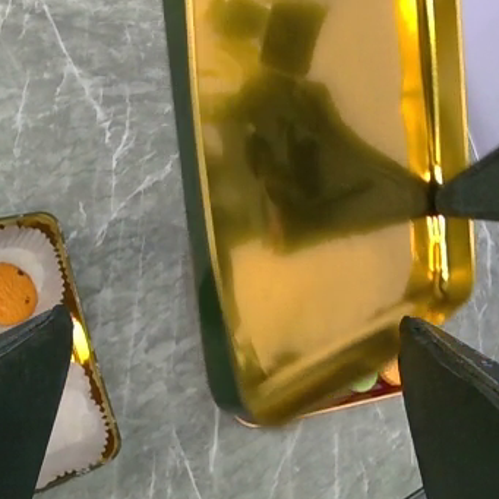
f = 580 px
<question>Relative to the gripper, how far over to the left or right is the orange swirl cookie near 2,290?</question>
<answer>6.7 in left</answer>
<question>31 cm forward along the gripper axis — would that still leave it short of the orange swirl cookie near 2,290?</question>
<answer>no</answer>
